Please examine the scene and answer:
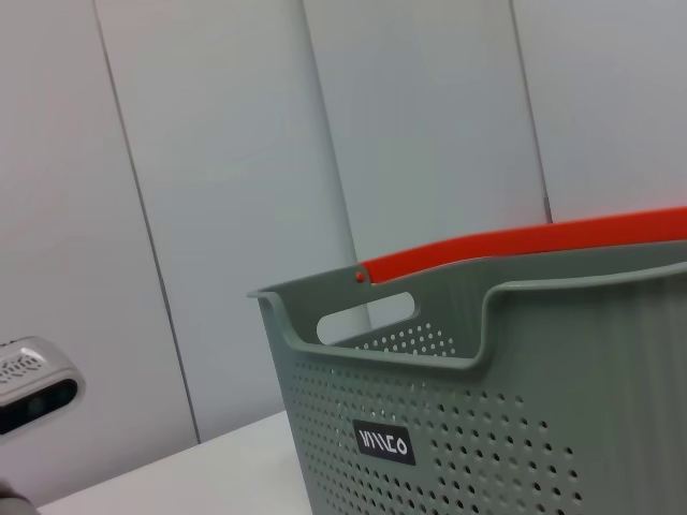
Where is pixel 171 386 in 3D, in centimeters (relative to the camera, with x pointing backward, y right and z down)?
(-84.0, -23.0, 16.1)

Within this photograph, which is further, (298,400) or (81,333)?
(81,333)

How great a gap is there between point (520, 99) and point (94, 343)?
1.852 ft

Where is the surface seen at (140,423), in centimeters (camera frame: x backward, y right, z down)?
(-82.0, -26.3, 20.3)

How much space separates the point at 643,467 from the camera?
25.5cm

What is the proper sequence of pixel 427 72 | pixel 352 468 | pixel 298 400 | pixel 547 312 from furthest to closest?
1. pixel 427 72
2. pixel 298 400
3. pixel 352 468
4. pixel 547 312

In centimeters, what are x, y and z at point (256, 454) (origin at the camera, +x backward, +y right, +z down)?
(-72.5, -10.4, 21.4)

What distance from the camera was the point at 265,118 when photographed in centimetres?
89.8

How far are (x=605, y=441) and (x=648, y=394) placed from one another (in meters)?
0.028

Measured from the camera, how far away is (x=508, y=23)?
1.949 ft

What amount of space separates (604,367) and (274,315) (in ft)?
0.870

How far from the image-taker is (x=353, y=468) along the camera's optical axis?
423 mm

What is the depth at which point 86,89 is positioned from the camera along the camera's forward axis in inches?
31.26

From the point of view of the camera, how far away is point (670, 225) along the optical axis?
0.472 m

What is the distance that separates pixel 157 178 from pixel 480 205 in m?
0.417

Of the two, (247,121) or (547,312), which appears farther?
(247,121)

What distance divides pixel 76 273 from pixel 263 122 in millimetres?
312

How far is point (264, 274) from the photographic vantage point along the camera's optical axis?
0.899 m

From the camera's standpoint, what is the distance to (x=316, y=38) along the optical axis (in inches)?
35.24

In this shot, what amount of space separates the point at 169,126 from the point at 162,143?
0.079ft

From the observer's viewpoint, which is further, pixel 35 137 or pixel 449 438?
pixel 35 137

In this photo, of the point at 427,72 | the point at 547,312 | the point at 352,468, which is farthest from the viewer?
the point at 427,72

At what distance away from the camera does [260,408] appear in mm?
894
